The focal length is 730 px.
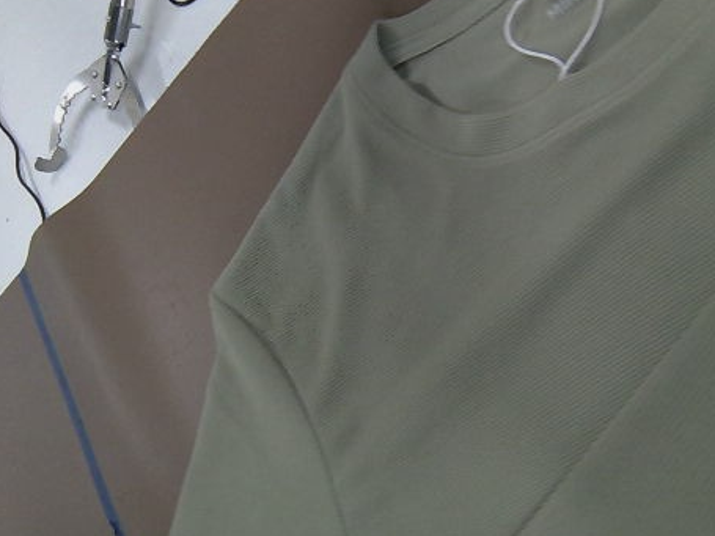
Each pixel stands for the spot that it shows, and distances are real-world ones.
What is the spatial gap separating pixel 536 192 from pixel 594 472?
0.121 metres

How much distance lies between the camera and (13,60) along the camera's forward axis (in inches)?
30.35

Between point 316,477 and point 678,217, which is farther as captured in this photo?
point 316,477

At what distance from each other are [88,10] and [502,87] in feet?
1.672

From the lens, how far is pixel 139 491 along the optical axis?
0.457 meters

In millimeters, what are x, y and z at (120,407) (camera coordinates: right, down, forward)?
(-152, 90, 472)

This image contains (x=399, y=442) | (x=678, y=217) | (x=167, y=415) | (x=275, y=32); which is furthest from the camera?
(x=167, y=415)

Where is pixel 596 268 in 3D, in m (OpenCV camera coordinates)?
(0.099, 0.000, 0.298)

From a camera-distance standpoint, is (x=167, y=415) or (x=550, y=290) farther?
(x=167, y=415)

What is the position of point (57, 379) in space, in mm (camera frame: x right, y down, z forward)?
(-208, 78, 514)

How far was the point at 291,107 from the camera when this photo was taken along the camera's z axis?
40.4 centimetres

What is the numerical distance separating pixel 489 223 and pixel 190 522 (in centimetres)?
25.2

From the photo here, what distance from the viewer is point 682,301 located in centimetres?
27.7

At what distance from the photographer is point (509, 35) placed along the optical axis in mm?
329

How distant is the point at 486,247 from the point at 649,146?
0.081 metres

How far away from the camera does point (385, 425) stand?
35.3 cm

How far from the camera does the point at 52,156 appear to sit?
0.695 metres

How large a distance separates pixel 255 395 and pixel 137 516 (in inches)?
5.04

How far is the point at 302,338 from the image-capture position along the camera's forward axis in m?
0.388

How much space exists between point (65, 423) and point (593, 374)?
37.0 centimetres

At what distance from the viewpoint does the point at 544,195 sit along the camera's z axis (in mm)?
314

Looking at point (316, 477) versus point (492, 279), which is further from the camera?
point (316, 477)

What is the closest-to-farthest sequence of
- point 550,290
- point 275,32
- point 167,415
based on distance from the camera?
point 550,290
point 275,32
point 167,415
